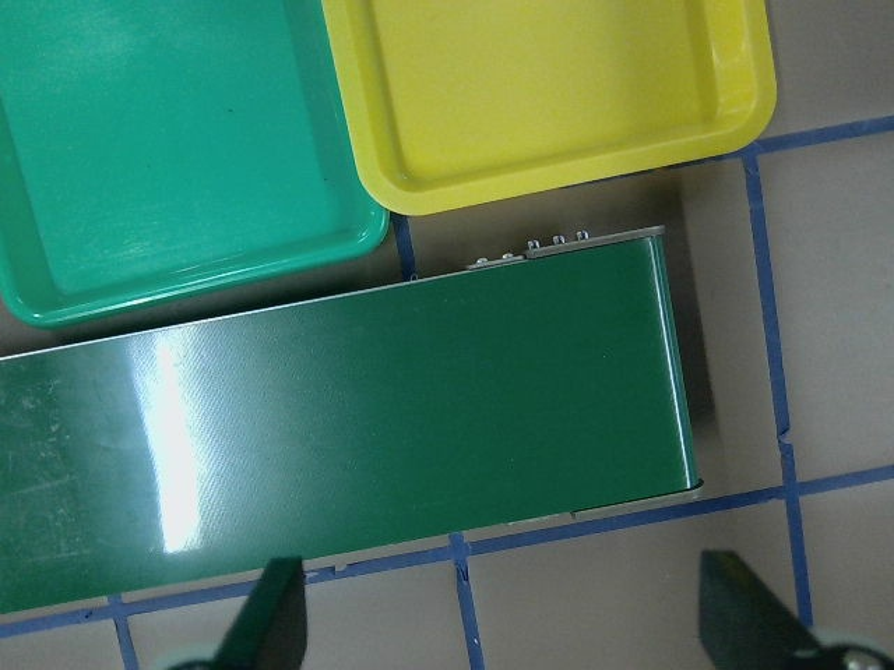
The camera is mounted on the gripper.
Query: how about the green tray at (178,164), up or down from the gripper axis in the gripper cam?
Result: up
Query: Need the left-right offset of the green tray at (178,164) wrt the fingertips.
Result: 190 millimeters to the left
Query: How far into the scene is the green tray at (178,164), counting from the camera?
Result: 424 millimeters
